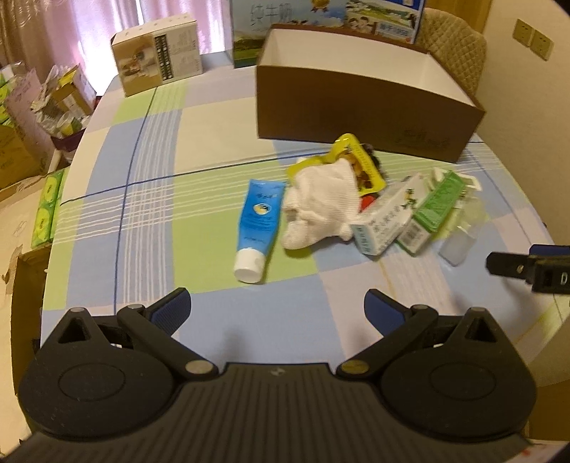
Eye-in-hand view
<question>Which way does the white cloth at column 321, row 203 have to go in the picture to reach the brown box at column 325, row 82? Up or down?</question>
<answer>up</answer>
<question>To get the white carton at column 381, row 222 over to the blue hand-cream tube at column 262, row 206, would it have to go right or left in the image?</question>
<answer>left</answer>
<question>Is the blue hand-cream tube at column 262, row 206 too wide to fit in a gripper that opens to 2 centimeters? Answer yes or no.</question>
<answer>yes</answer>
<question>Which 3D move takes the brown box at column 325, row 82 to the blue hand-cream tube at column 262, row 206, stated as camera left/right, up/down and forward/back distances? In centimeters, please.</question>
<answer>7.7 centimeters left, then 15.5 centimeters down, then 1.1 centimeters forward</answer>
<question>Judging by the image, which way, down or up, should the brown box at column 325, row 82 go to reach the white carton at column 381, row 222?</question>
<answer>down</answer>
